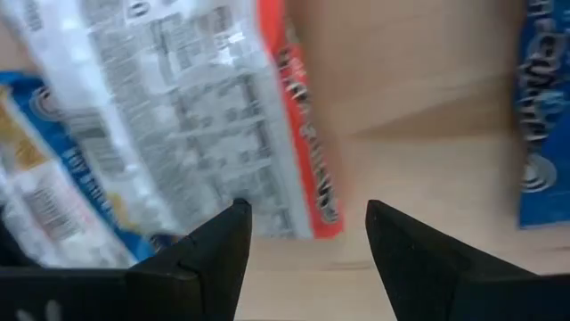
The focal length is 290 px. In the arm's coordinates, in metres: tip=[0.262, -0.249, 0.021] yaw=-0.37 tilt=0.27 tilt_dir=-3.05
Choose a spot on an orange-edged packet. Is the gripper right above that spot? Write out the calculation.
Orange-edged packet: at (214, 116)
Spot straight below the gripper: (315, 207)
Offset right in the image ≈ -0.034 m
Offset up in the image ≈ 0.037 m
Image right, in the arm's axes = (cos(yaw), sin(yaw)) = (cos(-0.37), sin(-0.37)) = (0.932, -0.362)
Image up, in the arm's axes = (-sin(yaw), cos(yaw)) = (0.362, 0.932)
Move = offset right · image right + offset up · image up = -0.034 · (0.932, -0.362) + 0.037 · (0.362, 0.932) = (-0.018, 0.047) m
Target = tip + move = (0.262, -0.249) + (-0.018, 0.047) = (0.244, -0.202) m
Length of the move = √((-0.018)² + 0.047²) = 0.050 m
Lined up (within 0.02 m)? 0.050 ≥ 0.02, so no
